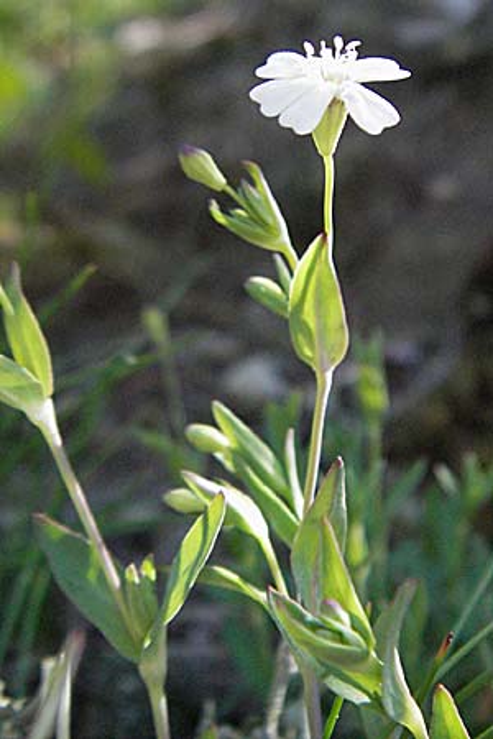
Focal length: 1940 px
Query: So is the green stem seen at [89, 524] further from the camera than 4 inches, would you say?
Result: yes
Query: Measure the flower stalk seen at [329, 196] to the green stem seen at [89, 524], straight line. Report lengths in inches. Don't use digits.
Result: two inches
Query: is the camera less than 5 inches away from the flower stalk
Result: no
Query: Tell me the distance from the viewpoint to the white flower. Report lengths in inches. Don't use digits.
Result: eight inches
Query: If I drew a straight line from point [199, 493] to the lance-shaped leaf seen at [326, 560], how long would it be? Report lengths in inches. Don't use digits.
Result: one inch
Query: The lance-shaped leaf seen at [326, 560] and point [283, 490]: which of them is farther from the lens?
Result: point [283, 490]
